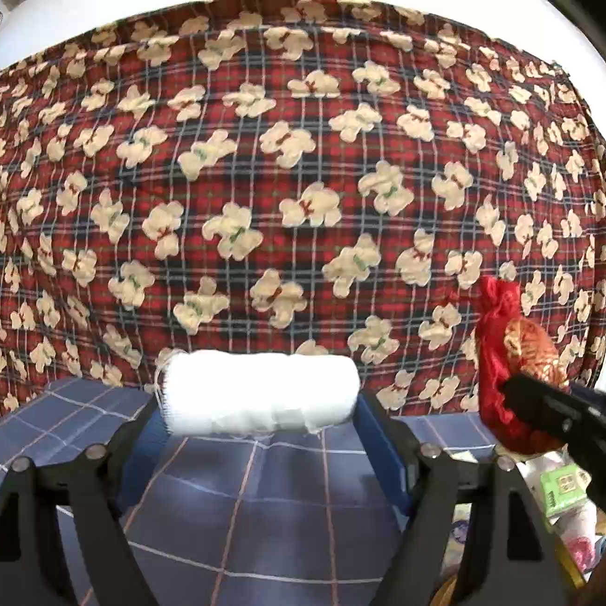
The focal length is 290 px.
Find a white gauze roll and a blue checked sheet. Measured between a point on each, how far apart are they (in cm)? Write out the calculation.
White gauze roll: at (213, 392), depth ≈ 10.2 cm
Blue checked sheet: at (285, 518), depth ≈ 21.8 cm
Gap across the image ≈ 16.4 cm
Depth gap = 21.8 - 10.2 = 11.6 cm
Straight-line distance = sqrt(gap across the image^2 + depth gap^2) = sqrt(16.4^2 + 11.6^2) = 20.1 cm
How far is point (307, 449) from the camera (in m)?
0.329
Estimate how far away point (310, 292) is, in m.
0.360
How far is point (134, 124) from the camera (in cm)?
33.2
